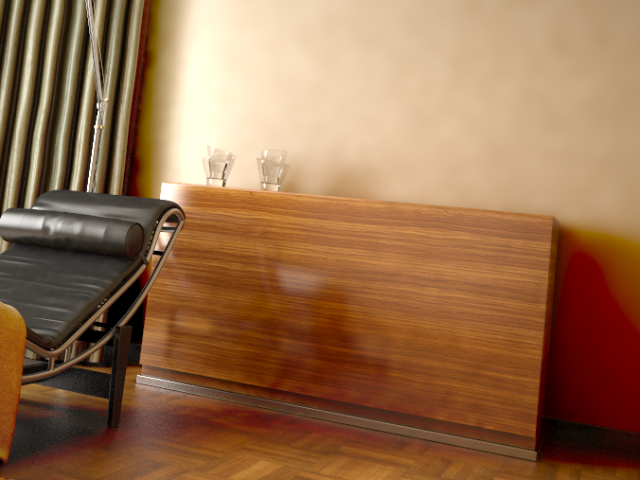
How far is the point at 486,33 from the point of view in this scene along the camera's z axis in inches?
147

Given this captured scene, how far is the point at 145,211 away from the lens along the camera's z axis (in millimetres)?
3074

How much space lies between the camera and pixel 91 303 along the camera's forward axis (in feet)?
8.99

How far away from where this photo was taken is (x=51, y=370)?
2550mm

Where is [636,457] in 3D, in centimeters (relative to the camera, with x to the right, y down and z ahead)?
(124, 85, 347)

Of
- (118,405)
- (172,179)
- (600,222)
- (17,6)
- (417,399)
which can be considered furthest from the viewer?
(172,179)

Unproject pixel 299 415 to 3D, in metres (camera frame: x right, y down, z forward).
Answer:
(-0.09, 0.71, 3.48)

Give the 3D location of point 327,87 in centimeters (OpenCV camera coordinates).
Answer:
(3, -73, 395)

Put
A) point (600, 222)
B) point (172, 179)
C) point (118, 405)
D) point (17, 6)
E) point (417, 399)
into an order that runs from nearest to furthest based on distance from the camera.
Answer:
point (118, 405) → point (417, 399) → point (600, 222) → point (17, 6) → point (172, 179)

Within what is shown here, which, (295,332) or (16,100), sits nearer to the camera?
(295,332)

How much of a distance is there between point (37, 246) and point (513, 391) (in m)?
1.85

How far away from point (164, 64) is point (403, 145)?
1.35 meters

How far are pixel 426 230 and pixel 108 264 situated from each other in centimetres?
123

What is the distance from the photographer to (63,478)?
2258 millimetres

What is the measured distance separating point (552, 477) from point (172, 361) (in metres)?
1.60

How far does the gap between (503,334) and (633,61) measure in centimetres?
130

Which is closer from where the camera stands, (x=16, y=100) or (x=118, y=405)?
(x=118, y=405)

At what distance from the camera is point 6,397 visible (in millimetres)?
2281

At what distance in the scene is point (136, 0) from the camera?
13.3 feet

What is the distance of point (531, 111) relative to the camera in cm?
365

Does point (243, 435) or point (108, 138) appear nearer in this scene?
point (243, 435)

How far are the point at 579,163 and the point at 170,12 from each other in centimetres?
216

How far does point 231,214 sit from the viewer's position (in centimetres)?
360
